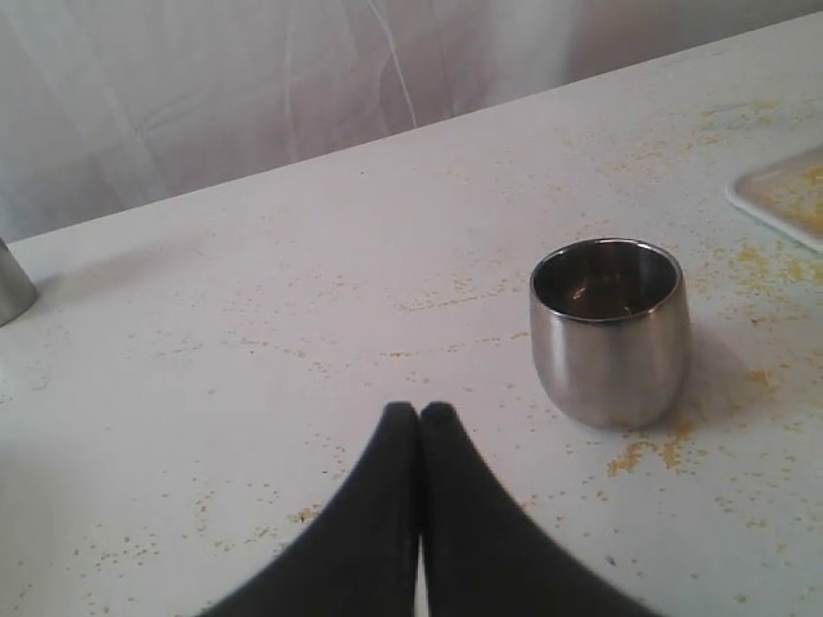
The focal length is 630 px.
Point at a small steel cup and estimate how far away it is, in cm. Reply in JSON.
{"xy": [589, 288], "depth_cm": 32.6}
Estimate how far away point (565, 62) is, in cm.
77.1
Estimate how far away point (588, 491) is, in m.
0.289
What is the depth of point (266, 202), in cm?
64.6
